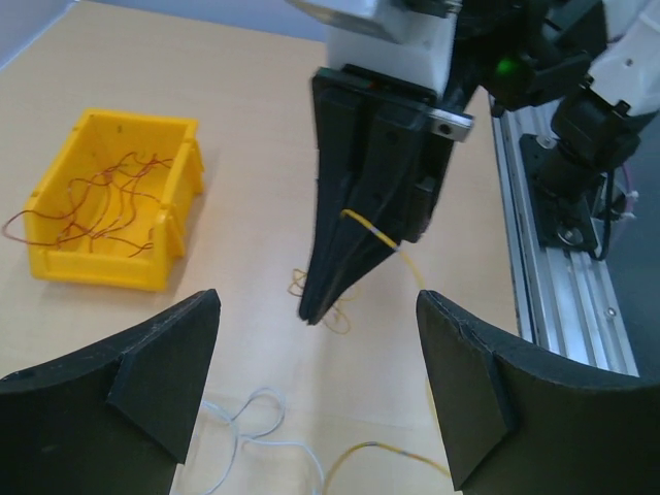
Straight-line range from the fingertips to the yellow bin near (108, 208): 14.9 inches.
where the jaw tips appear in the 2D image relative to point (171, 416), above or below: Above.
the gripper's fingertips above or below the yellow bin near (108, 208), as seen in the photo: Below.
